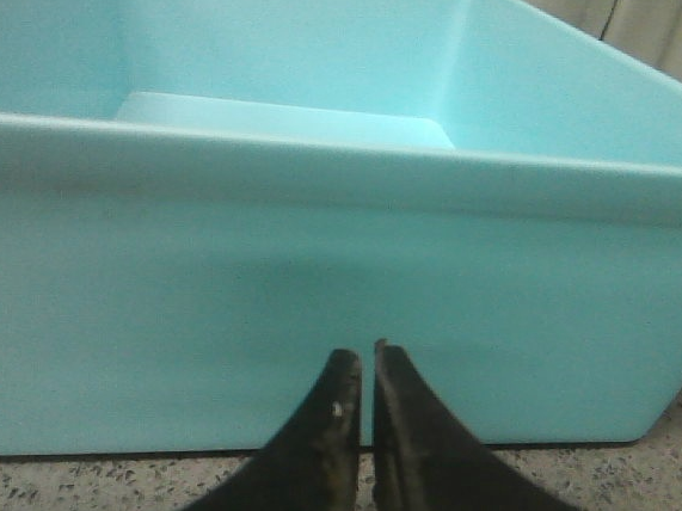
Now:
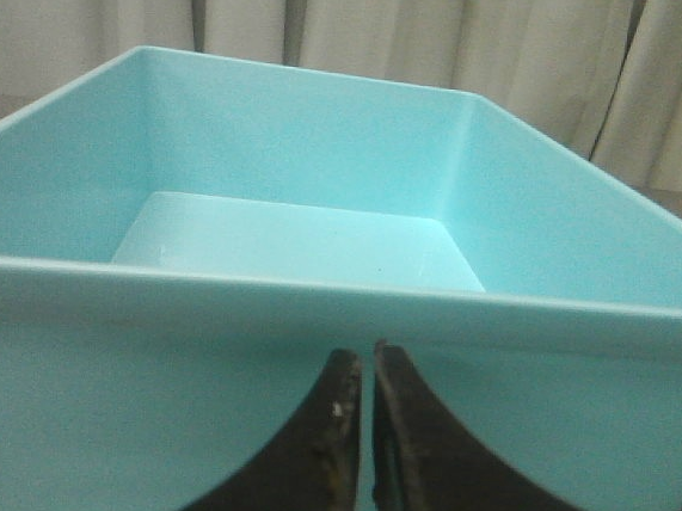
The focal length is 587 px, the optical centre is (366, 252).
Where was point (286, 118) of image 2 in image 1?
[270, 8]
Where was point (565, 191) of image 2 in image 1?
[568, 74]
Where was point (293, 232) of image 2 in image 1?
[282, 132]
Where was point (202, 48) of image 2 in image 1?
out of view
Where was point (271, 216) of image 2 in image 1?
[259, 117]
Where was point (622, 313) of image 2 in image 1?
[627, 175]
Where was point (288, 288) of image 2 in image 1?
[261, 149]
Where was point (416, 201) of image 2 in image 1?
[411, 99]
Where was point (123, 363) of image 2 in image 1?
[89, 235]
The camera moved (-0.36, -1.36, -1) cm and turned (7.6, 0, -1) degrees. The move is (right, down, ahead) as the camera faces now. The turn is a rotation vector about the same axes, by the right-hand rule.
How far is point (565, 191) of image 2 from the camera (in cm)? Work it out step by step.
In image 1: (568, 74)
Lens distortion: small
With the camera's turn undone = (568, 74) rotated by (-7.6, 0, 1) degrees = (564, 160)
Parallax in y = 160 - 191 = -31 px
Pixels from centre = 160 - 252 = -92 px
Depth = (focal length · move down - pixels from centre · move ahead) / parallax = (587 · (-1.36) - (-92) · (-1)) / (-31) = (-798.32 - 92) / (-31) = -890.32 / (-31) = 28.7 cm
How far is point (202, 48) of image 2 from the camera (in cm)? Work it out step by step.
In image 1: out of view, so can't triangulate
Depth by eye ≈ 59.3 cm
